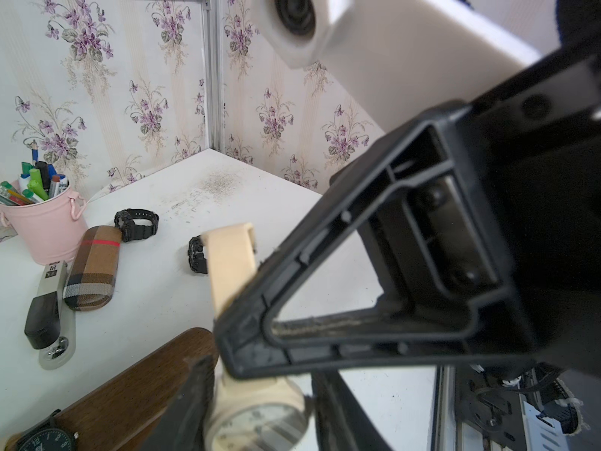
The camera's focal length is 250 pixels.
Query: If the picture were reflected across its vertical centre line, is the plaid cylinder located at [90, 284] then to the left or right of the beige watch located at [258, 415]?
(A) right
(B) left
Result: A
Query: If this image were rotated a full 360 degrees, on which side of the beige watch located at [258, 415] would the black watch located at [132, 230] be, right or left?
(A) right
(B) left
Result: B
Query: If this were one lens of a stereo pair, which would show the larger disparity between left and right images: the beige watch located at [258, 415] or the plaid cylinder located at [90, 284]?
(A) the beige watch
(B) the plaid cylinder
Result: A
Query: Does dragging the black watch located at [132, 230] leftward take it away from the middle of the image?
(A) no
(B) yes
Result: B
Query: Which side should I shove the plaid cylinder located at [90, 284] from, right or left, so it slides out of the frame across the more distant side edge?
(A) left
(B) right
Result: A
